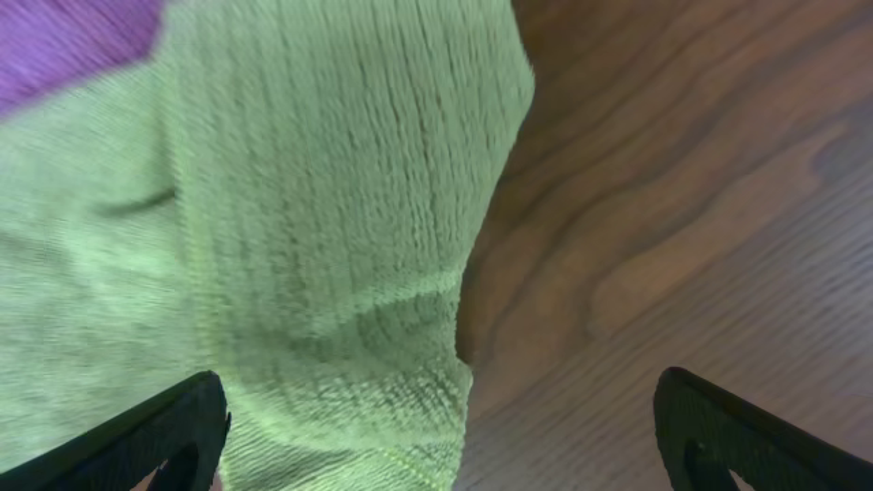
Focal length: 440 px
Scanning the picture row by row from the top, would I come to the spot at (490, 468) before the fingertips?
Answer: No.
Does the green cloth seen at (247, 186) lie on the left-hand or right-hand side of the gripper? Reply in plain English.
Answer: The lateral correction needed for the green cloth seen at (247, 186) is to the left.
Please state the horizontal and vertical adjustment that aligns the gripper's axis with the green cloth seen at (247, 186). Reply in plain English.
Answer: The alignment correction needed for the green cloth seen at (247, 186) in the tool frame is 2.1 in left and 1.3 in up.
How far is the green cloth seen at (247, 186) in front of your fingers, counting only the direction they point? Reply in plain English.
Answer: The along-axis distance from the fingertips to the green cloth seen at (247, 186) works out to 2.1 in.
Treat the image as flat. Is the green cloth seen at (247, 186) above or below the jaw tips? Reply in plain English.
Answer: In the image, the green cloth seen at (247, 186) is above the jaw tips.
